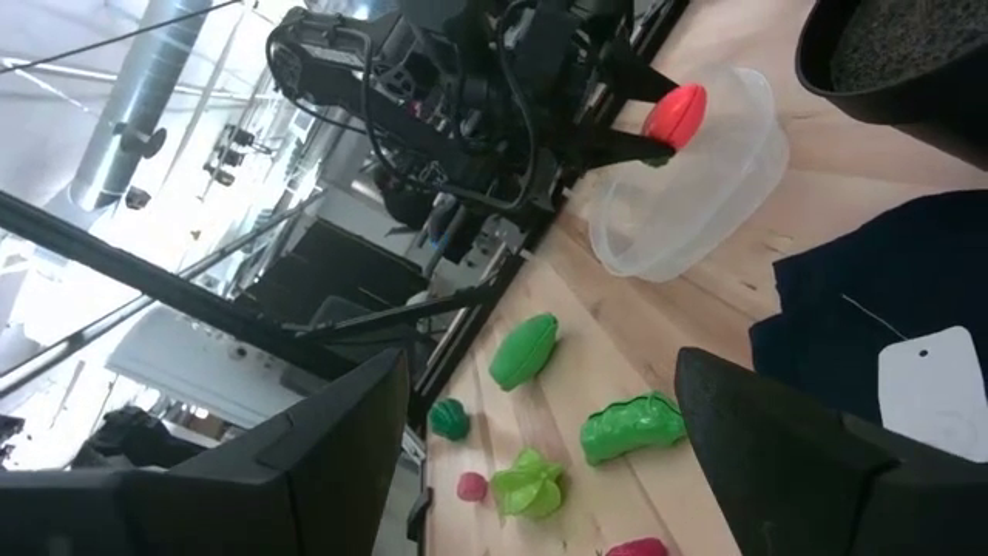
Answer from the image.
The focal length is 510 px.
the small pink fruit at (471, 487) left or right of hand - left
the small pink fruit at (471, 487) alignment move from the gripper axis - left: 0.036 meters, down: 0.303 meters
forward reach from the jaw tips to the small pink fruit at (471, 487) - 0.291 meters
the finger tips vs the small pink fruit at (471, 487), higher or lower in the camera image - higher
